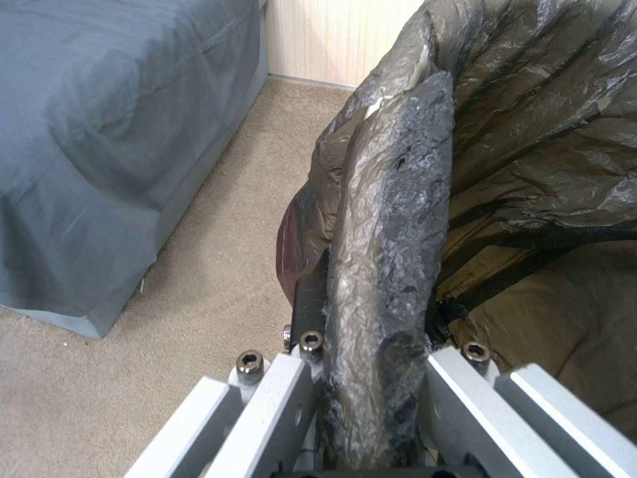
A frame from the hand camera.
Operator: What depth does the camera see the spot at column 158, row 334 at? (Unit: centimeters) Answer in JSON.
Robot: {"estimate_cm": 58.1}
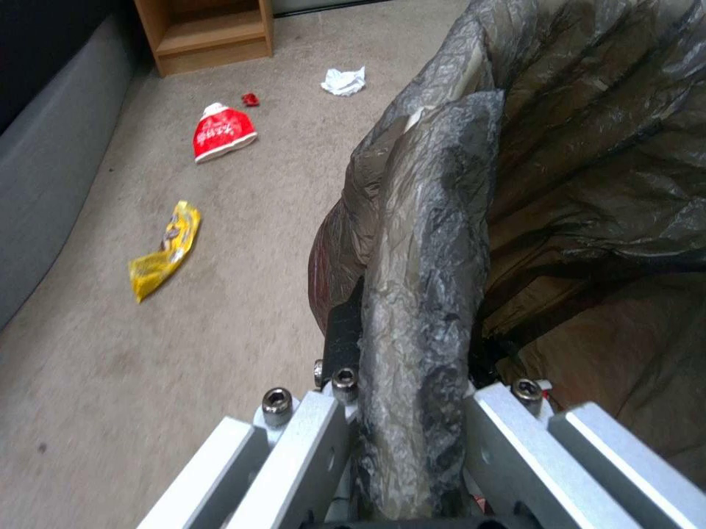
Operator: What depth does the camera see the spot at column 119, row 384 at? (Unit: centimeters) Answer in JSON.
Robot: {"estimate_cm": 56.9}
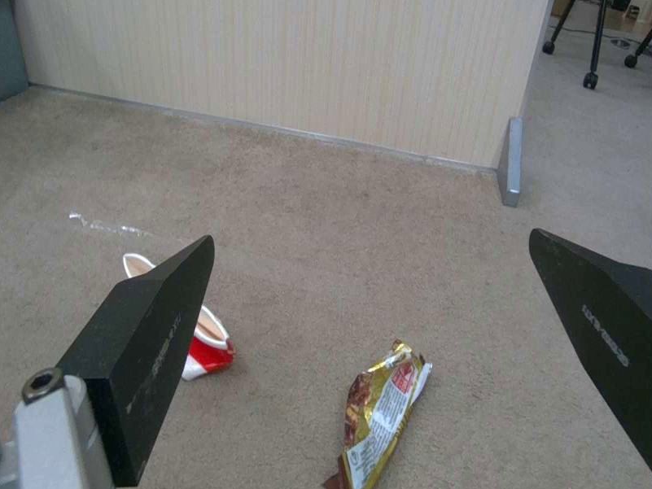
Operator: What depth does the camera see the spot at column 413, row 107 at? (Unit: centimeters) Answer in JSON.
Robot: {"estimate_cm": 97.0}
